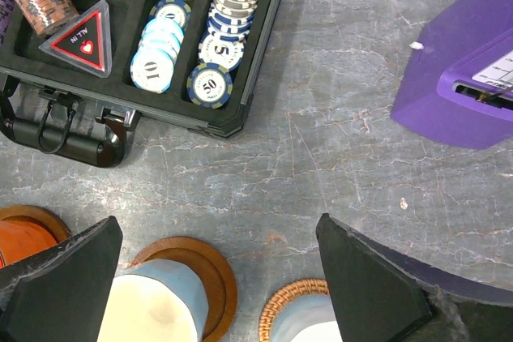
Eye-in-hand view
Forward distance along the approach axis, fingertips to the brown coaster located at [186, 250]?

7.8 cm

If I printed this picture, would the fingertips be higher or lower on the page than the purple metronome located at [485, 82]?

Lower

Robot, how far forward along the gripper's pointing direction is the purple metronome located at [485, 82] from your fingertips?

13.6 cm

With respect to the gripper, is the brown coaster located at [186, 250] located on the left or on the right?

Left

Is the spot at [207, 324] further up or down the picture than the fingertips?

Down

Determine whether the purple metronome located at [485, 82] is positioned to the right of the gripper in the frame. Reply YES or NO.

YES

